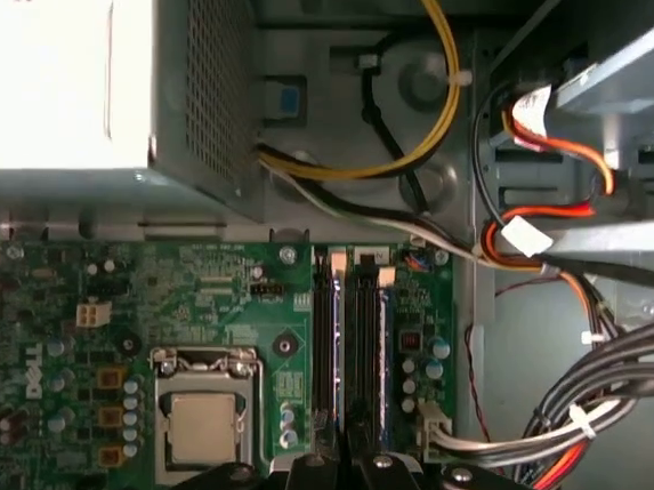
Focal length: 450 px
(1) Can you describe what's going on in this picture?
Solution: This is a view from above into an open desktop computer case, with a green circuit board, a bare processor in its socket and memory slots beside it. A metal box with a perforated side sits at the upper left, and bundles of cables run along the right side. Dark gripper parts poke in at the bottom edge.
(2) camera to the point at (19, 410) distance pls
I need it in m. Answer in a sentence.
Solution: The image puts the point at (19, 410) at a depth of 0.21 meters.
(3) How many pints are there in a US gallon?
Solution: There are eight US pints in a US gallon.
(4) What is the distance between the point at (19, 410) and the processor socket @ (202, 418), measured point to point, in m? Answer in a sentence.
Solution: The distance of the point at (19, 410) from the processor socket @ (202, 418) is about 0.09 meters.
(5) Can you tell how far the processor socket @ (202, 418) is from the camera, in m? Answer in a sentence.
Solution: Seen from the camera, the processor socket @ (202, 418) lies at a depth of 0.21 meters.
(6) For this image, determine the depth of the point at (313, 54). I need it in m. Answer in a sentence.
Solution: Seen from the camera, the point at (313, 54) lies at a depth of 0.23 meters.
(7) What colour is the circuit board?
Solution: The circuit board is green.
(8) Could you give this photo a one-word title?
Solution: Hardware
